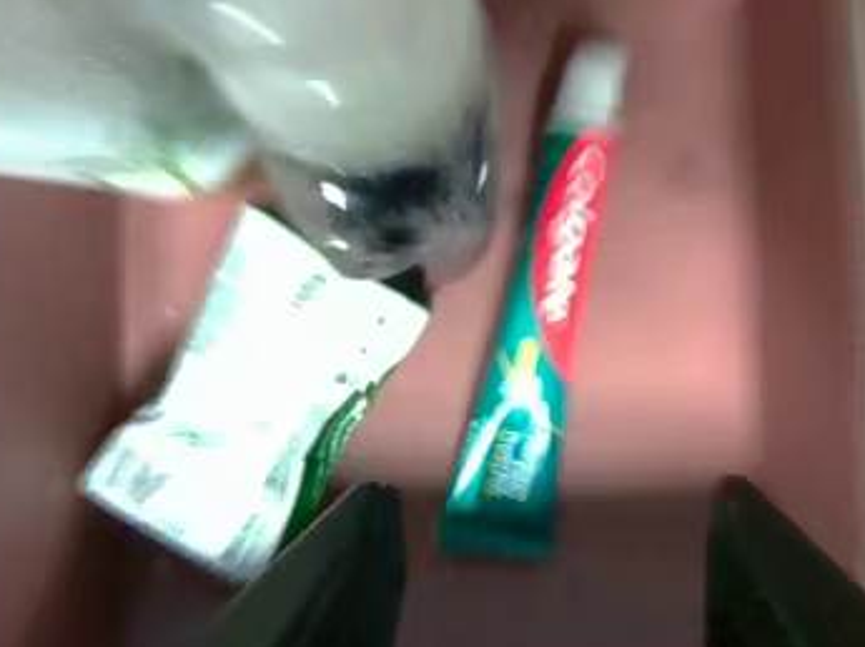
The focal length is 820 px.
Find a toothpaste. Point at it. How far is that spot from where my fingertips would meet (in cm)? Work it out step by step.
Where the fingertips would meet: at (525, 521), depth ≈ 9.5 cm
Toothpaste: at (507, 477), depth ≈ 22.8 cm
Forward = object depth - fingertip depth = 22.8 - 9.5 = 13.3 cm
Right of the fingertips ≈ -0.6 cm
Down from the fingertips ≈ 3.5 cm
Total distance = √(forward² + right² + down²) = √(13.3² + (-0.6)² + 3.5²) = 13.8 cm
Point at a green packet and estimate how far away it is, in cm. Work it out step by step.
Pixel: (211, 470)
Edges: (182, 349), (345, 447)
Size in the image = √((345 - 182)² + (447 - 349)²) = 190 px
Actual size ≈ 5.1 cm
Distance from the camera = focal length × actual size / size in the image = 820 × 5.1 / 190 = 22.0 cm
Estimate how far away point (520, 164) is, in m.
0.245
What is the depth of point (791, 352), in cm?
21.8
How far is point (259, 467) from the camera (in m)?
0.204
